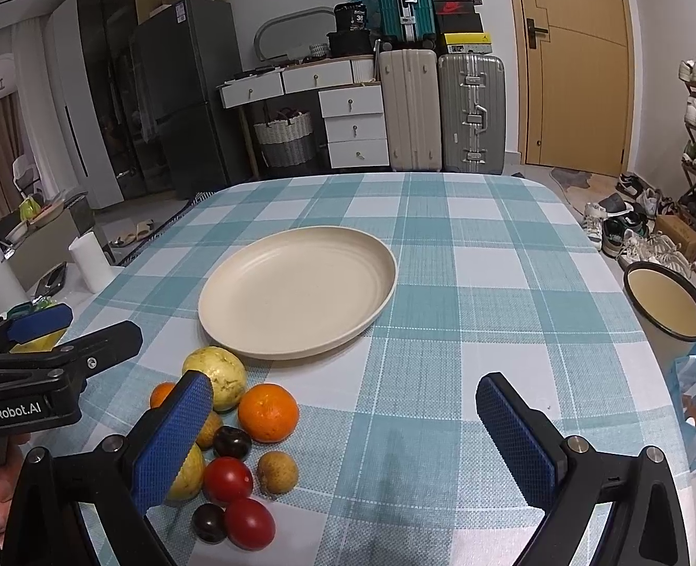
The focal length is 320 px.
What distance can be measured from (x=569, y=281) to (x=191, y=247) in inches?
20.24

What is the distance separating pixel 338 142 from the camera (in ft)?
5.757

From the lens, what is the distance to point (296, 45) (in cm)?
171.7

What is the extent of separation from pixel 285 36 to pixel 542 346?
2338 millimetres

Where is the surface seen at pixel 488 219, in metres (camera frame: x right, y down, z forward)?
(0.194, -0.088, 0.407)

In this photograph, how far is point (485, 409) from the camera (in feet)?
0.329

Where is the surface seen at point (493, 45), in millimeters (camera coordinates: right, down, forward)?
(946, -1541, 1495)

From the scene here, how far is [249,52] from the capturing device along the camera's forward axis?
1831 mm

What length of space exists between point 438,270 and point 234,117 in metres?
2.130

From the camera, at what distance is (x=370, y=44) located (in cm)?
140.1

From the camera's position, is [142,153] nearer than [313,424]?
No

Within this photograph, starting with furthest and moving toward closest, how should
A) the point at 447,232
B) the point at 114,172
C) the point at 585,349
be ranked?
the point at 114,172
the point at 447,232
the point at 585,349

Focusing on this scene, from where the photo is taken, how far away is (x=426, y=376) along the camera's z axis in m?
0.226

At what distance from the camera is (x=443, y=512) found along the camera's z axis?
14.5cm

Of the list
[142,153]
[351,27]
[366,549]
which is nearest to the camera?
[366,549]

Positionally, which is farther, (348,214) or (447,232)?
(348,214)

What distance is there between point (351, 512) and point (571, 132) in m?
2.537

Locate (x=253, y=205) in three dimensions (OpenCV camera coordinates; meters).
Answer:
(-0.172, -0.142, 0.558)

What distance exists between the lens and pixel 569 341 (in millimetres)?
225

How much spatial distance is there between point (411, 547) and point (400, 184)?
52.0cm

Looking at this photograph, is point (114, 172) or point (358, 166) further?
point (114, 172)

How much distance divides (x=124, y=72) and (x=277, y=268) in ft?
8.880

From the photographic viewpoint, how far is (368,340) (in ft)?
0.864
